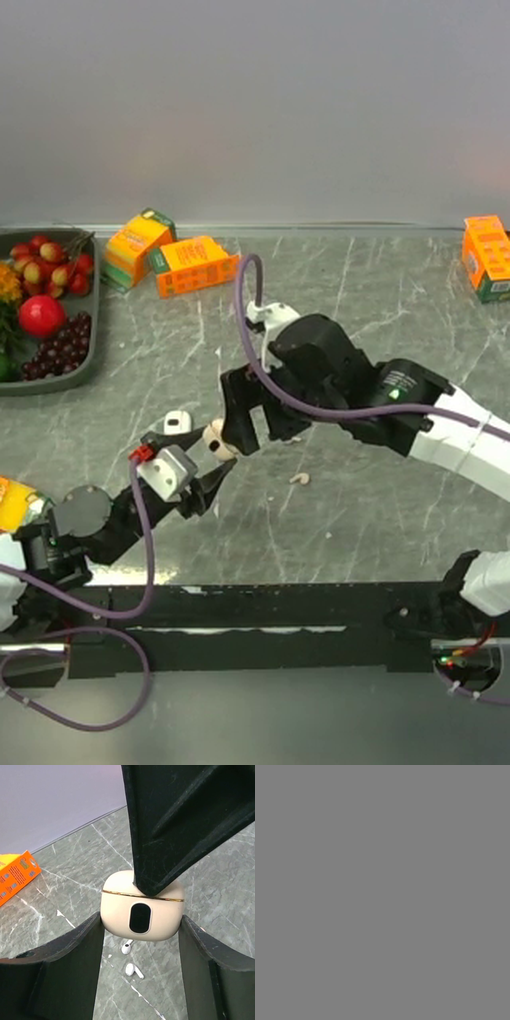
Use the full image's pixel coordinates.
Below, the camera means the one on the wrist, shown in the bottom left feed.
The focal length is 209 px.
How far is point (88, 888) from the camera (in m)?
0.48
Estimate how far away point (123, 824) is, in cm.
68.2
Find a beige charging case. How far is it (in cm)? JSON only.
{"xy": [142, 911], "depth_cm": 12.4}
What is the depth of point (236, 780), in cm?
8.3
